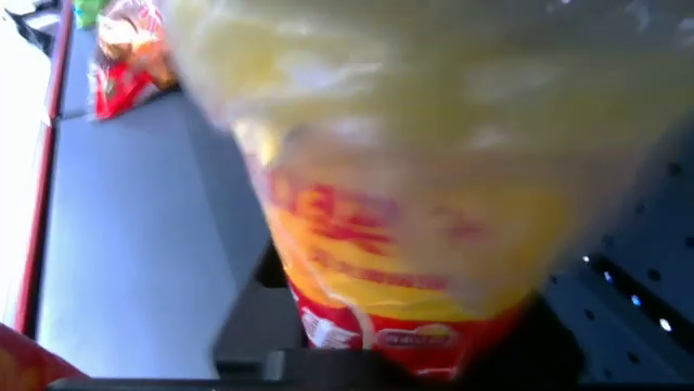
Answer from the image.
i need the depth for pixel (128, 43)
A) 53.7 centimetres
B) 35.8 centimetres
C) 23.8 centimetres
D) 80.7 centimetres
B

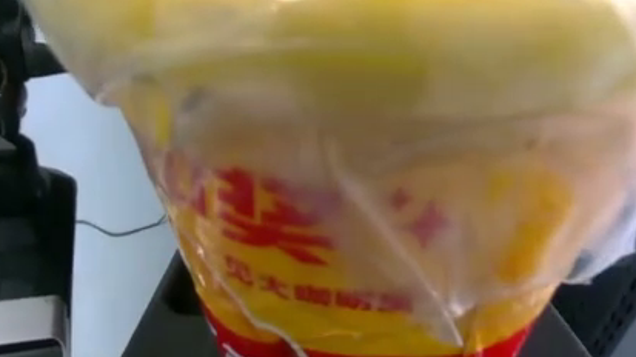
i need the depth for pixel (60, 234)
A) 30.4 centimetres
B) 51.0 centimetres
B

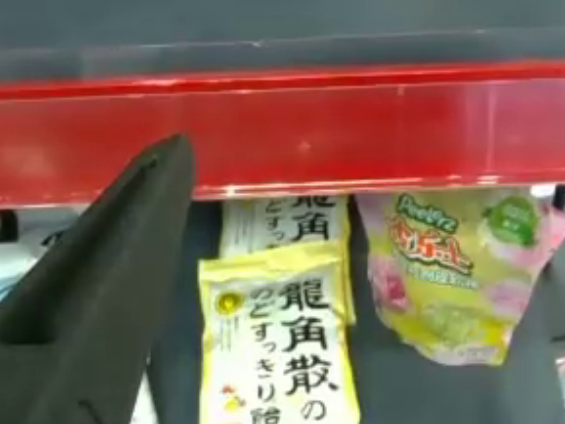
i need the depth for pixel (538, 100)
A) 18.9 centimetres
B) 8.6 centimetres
A

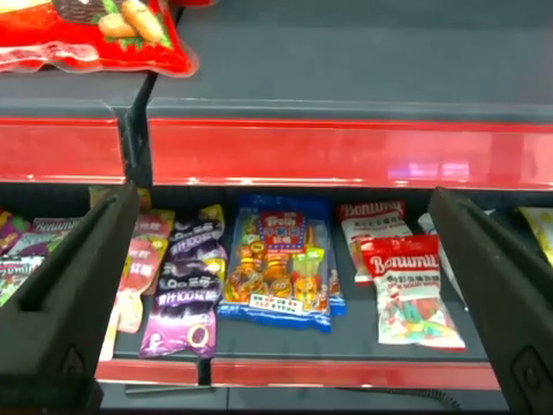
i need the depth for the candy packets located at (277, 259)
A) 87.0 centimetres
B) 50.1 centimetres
B

